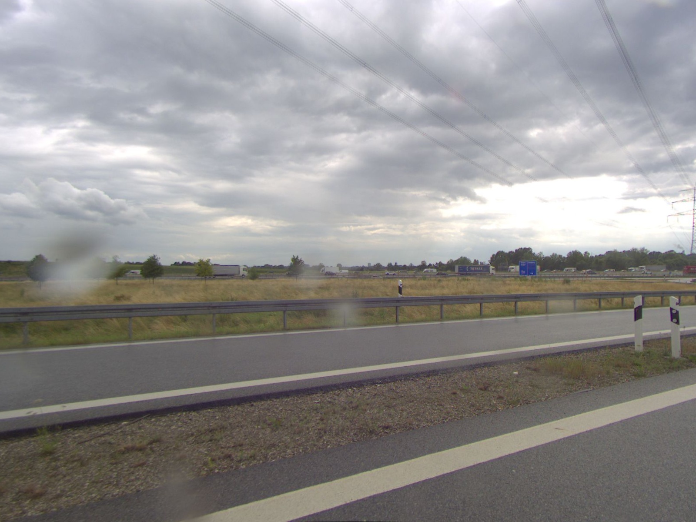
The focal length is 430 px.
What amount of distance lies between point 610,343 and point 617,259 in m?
1.61

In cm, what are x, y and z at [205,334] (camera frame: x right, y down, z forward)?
(-335, 168, 1020)

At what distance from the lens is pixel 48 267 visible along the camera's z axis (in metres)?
74.0

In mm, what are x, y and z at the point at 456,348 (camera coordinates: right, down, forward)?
(1983, 1545, 7785)

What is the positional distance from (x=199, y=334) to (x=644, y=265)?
9422mm

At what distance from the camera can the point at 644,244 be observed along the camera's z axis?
25.8 feet

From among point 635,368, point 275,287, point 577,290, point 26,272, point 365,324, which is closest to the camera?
point 635,368

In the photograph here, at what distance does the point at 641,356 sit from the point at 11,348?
11.9 m

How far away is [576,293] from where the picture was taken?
19.4 m

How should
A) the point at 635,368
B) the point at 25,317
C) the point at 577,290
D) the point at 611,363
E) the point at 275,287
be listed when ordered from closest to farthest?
the point at 635,368, the point at 611,363, the point at 25,317, the point at 577,290, the point at 275,287

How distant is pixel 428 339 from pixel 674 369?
436 cm

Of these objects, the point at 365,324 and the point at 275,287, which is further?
the point at 275,287

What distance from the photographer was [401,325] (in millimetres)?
11705

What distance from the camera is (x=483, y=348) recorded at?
25.5ft

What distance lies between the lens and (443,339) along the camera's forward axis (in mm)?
8979

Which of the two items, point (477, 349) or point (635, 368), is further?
point (477, 349)

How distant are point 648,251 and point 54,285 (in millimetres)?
82136

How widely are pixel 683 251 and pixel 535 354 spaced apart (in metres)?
3.33

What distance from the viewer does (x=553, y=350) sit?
7.36 m

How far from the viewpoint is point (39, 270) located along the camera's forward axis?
239 ft

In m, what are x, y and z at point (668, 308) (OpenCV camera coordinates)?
(5.84, 0.83, 7.66)

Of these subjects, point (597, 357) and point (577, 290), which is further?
point (577, 290)

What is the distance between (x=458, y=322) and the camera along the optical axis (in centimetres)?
1265
